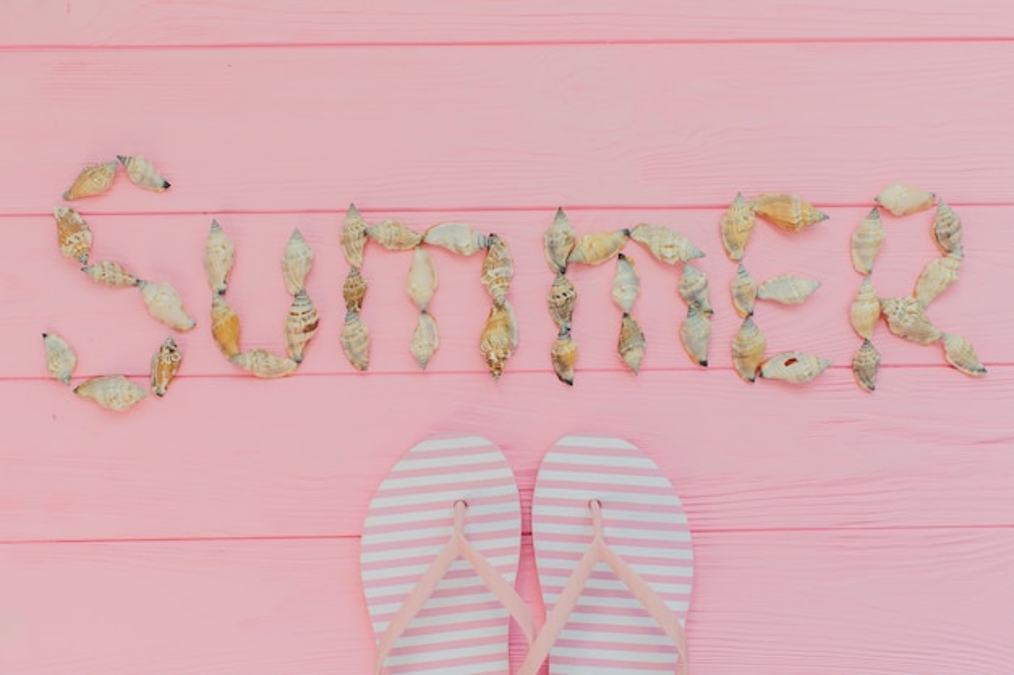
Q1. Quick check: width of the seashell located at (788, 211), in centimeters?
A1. 2.1 cm

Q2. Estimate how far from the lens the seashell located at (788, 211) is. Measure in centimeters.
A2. 72.7 cm

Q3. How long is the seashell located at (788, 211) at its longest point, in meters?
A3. 0.046 m

